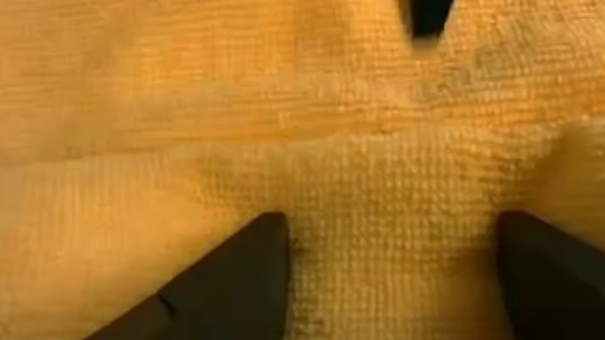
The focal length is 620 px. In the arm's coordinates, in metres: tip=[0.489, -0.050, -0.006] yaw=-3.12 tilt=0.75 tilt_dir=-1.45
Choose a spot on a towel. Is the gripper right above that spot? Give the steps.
Towel: pixel (191, 85)
Where the gripper would land: (412, 242)
Gap right in the picture ≈ -0.043 m
Gap up in the picture ≈ 0.033 m
Picture right, in the arm's axes = (cos(yaw), sin(yaw)) = (cos(-3.12), sin(-3.12)) = (-1.000, -0.022)
Picture up, in the arm's axes = (-sin(yaw), cos(yaw)) = (0.022, -1.000)
Move = gap right × picture right + gap up × picture up = -0.043 × (-1.000, -0.022) + 0.033 × (0.022, -1.000) = (0.044, -0.032) m
Target = tip + move = (0.489, -0.050) + (0.044, -0.032) = (0.533, -0.082) m
Length of the move = √(0.044² + (-0.032)²) = 0.054 m
Lined up (within 0.02 m)? 0.054 ≥ 0.02, so no
